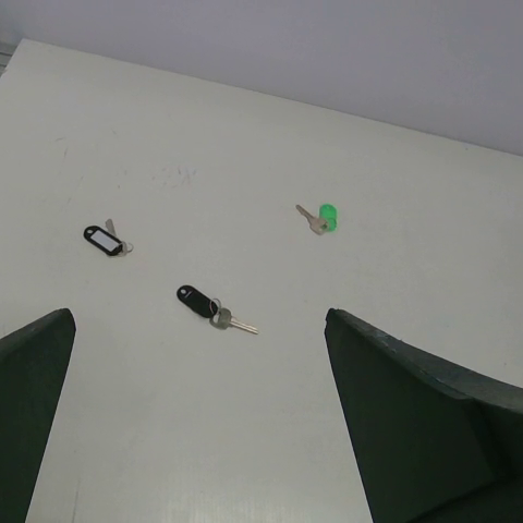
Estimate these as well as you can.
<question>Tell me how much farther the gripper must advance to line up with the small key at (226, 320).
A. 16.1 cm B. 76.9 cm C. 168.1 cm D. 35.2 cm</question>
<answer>A. 16.1 cm</answer>
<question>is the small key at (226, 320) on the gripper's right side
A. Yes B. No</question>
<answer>A. Yes</answer>
